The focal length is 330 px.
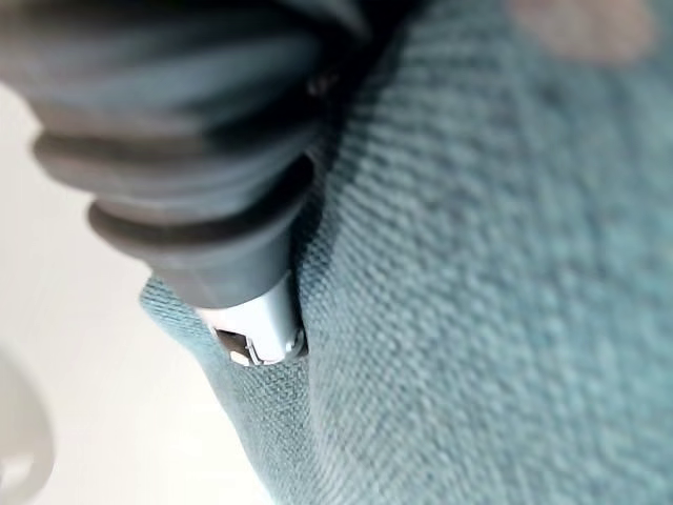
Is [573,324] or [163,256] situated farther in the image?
[163,256]

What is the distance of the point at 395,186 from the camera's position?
6.1 centimetres

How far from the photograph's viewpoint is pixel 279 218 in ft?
0.225

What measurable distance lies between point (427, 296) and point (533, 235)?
2.0cm

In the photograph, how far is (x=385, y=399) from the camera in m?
0.076

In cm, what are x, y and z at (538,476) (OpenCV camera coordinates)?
(3.4, 3.2, 5.1)

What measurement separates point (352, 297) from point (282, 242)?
0.021 m

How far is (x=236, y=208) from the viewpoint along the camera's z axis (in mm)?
63

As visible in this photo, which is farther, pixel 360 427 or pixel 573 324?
pixel 360 427

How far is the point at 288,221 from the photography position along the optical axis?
7.1 cm

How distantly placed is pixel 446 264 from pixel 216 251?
0.145 feet

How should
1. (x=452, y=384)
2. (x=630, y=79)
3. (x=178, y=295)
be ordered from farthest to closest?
1. (x=178, y=295)
2. (x=452, y=384)
3. (x=630, y=79)

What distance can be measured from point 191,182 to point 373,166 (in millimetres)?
33

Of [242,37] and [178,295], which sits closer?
[242,37]

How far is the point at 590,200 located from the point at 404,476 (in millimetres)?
68

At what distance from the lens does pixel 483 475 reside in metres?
0.060

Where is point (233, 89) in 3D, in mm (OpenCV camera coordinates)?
(-13, -26, 49)

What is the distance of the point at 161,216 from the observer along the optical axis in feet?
0.210

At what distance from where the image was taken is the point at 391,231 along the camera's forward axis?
0.209 ft

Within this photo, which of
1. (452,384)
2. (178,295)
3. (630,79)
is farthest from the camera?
(178,295)

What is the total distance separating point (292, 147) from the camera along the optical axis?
0.062m

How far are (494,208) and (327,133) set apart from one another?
3.9 centimetres

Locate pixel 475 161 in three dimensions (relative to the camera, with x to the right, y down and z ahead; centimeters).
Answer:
(2.4, -1.7, 5.2)
